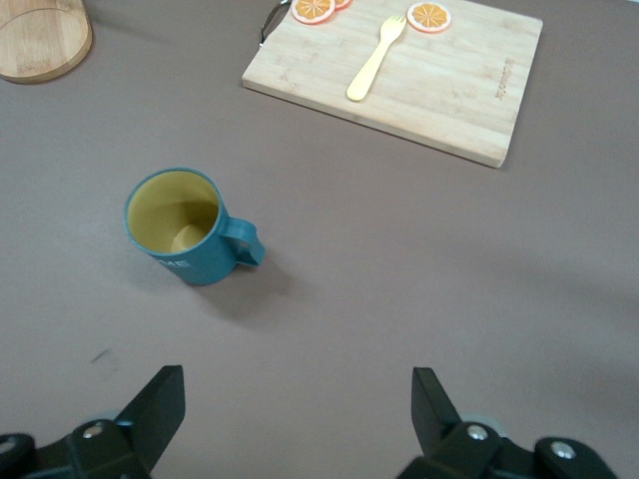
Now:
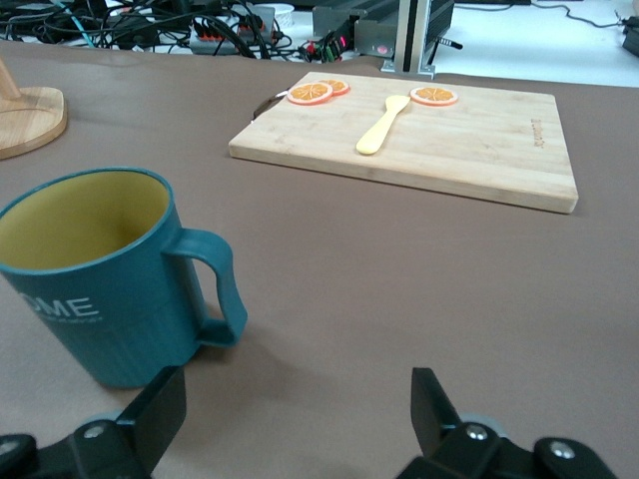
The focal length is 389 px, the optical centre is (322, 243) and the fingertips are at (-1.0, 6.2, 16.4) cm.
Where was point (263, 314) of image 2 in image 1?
[274, 241]
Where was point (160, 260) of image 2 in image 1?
[218, 238]
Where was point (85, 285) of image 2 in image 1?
[184, 257]
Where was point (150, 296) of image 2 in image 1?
[213, 254]
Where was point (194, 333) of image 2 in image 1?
[233, 259]
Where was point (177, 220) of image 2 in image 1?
[224, 212]
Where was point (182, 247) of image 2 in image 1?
[230, 232]
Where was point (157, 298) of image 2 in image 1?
[216, 253]
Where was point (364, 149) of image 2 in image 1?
[353, 96]
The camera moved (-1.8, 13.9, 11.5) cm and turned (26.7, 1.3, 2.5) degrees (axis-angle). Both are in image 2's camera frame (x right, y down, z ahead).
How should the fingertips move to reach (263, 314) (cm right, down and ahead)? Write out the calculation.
In image 1: (274, 241)
Lens distortion: small
Without the rotation = (274, 241) rotated by (-26.7, -1.3, -2.5) degrees = (263, 439)
Parallax in y = 439 - 314 = 125 px
Pixels from centre = 439 - 243 = 196 px
Depth = (focal length * move down - pixels from centre * move ahead) / parallax = (389 * 13.9 - 196 * 11.5) / 125 = (5407.1 - 2254) / 125 = 3153.1 / 125 = 25.2 cm
Right of the camera = (x - centre x) * depth / focal length = (263 - 322) * 25.2 / 389 = -3.8 cm
Down from the camera = (y - centre y) * depth / focal length = (314 - 243) * 25.2 / 389 = 4.6 cm
Offset = (right, down, depth) - fingertips = (-3.8, 4.6, 25.2) - (-1.0, 6.2, 16.4) = (-2.8, -1.6, 8.8) cm
Would the fingertips close on that exact spot? no
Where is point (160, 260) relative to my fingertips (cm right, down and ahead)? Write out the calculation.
In image 1: (218, 238)
Lens distortion: small
Without the rotation = (218, 238) rotated by (-26.7, -1.3, -2.5) degrees = (200, 439)
Parallax in y = 439 - 260 = 179 px
Pixels from centre = 439 - 243 = 196 px
Depth = (focal length * move down - pixels from centre * move ahead) / parallax = (389 * 13.9 - 196 * 11.5) / 179 = (5407.1 - 2254) / 179 = 3153.1 / 179 = 17.6 cm
Right of the camera = (x - centre x) * depth / focal length = (160 - 322) * 17.6 / 389 = -7.3 cm
Down from the camera = (y - centre y) * depth / focal length = (260 - 243) * 17.6 / 389 = 0.8 cm
Offset = (right, down, depth) - fingertips = (-7.3, 0.8, 17.6) - (-1.0, 6.2, 16.4) = (-6.3, -5.4, 1.2) cm
Would the fingertips close on that exact spot? no
